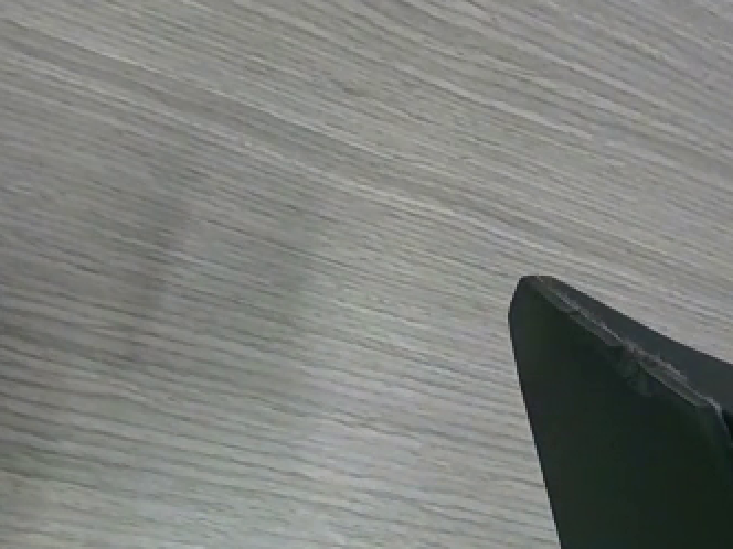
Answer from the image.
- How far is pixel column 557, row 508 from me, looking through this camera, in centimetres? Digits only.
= 14.0
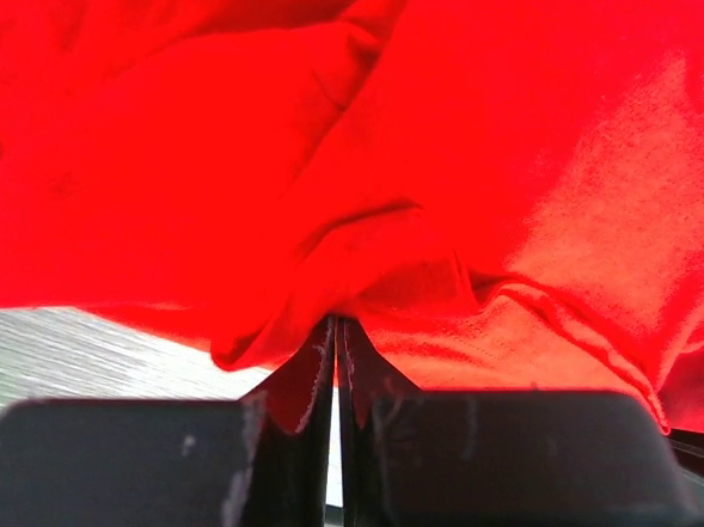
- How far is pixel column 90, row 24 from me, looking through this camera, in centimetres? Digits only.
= 8.7
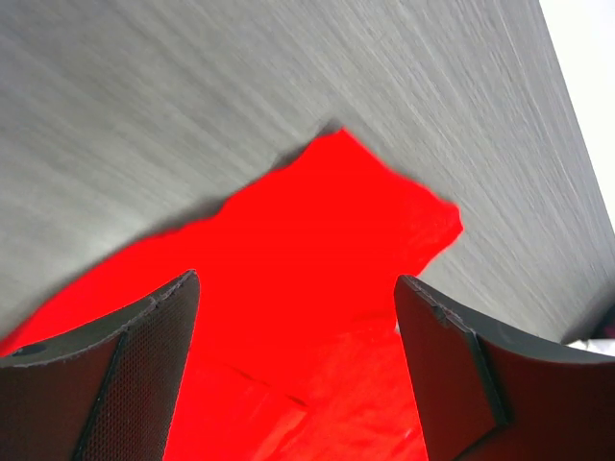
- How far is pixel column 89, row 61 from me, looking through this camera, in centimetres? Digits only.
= 17.5
